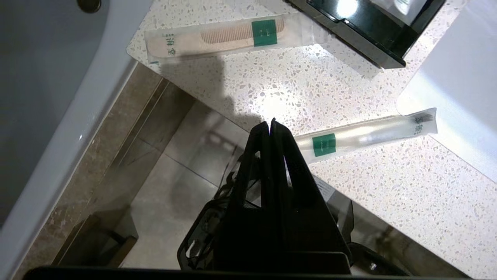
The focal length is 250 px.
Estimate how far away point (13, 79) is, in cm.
90.3
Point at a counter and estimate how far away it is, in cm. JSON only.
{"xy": [271, 89], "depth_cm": 31.3}
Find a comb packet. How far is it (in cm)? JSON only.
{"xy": [229, 35], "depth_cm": 29.7}
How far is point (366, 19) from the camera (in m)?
0.287
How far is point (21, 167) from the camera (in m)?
0.980
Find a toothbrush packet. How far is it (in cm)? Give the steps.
Position in the image: (365, 133)
Endpoints: (365, 121), (371, 146)
Span in the image = √((371 - 365)² + (146 - 121)²) = 26 px
Physical span ≈ 3.2 cm
Distance from the camera = focal length × physical span / span in the image = 250 × 3.2 / 26 = 30.8 cm
